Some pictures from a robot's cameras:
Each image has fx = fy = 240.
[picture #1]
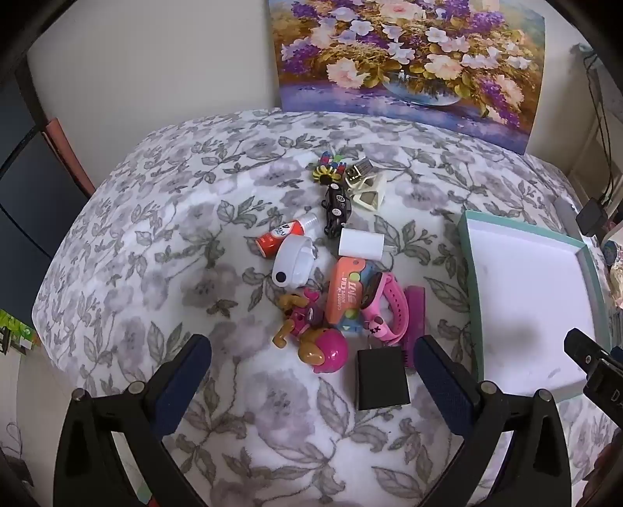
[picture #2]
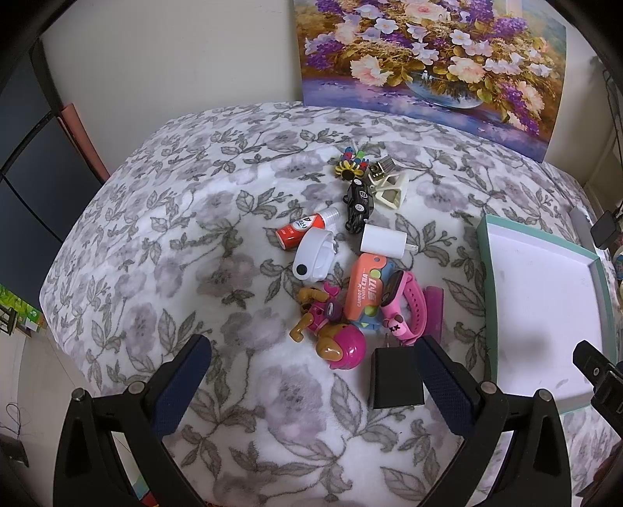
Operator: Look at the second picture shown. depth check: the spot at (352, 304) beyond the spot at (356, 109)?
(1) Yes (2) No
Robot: 2
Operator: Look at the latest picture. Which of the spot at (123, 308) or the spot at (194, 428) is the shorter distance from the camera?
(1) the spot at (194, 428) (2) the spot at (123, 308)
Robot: 1
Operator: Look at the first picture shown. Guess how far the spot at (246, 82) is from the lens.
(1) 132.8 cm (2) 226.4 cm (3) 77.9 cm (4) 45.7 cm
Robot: 4
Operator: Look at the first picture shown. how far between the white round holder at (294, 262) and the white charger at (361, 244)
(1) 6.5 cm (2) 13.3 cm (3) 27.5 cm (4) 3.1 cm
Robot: 1
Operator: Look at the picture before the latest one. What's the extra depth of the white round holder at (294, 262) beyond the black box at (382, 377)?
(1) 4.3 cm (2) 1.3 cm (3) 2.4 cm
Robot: 1
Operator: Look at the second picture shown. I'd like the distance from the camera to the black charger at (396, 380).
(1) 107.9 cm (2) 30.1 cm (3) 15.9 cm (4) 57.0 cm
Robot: 3
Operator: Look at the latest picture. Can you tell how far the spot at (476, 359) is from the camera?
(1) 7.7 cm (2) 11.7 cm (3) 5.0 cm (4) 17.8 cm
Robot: 4
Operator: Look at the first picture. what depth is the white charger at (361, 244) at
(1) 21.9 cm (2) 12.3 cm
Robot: 1
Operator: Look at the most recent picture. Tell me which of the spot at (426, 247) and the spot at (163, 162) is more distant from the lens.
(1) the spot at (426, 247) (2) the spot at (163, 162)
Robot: 2
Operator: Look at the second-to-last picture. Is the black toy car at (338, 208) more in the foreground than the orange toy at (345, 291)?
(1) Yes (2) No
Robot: 2
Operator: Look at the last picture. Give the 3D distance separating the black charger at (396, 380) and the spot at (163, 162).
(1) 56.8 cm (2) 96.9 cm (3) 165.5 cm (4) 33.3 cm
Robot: 1
